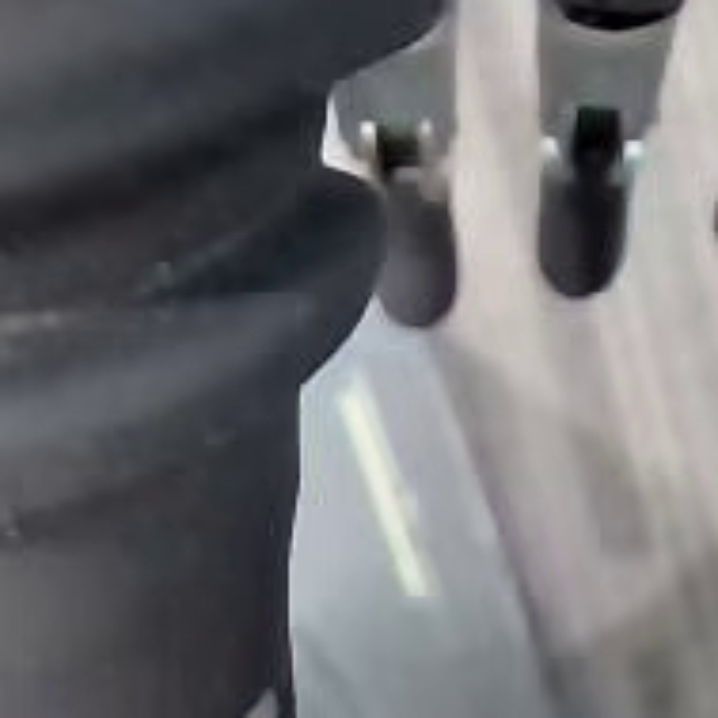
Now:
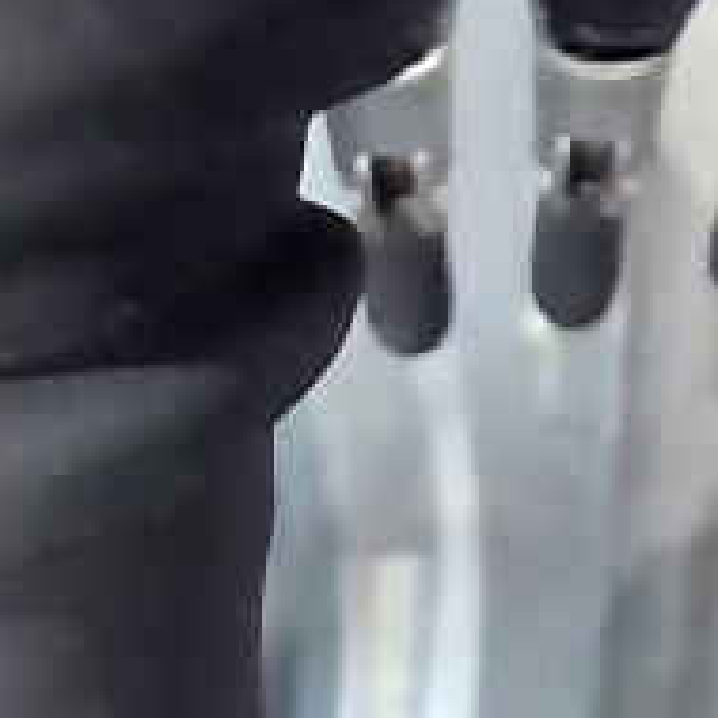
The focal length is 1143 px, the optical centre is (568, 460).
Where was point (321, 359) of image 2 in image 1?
on the gripper
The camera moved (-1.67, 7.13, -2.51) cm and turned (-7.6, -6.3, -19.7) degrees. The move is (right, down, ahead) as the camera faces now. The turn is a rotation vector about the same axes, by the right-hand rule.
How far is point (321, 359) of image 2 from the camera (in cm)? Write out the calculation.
Same point in image 1: it moves with the camera, so can't triangulate
Depth ≈ 6.5 cm
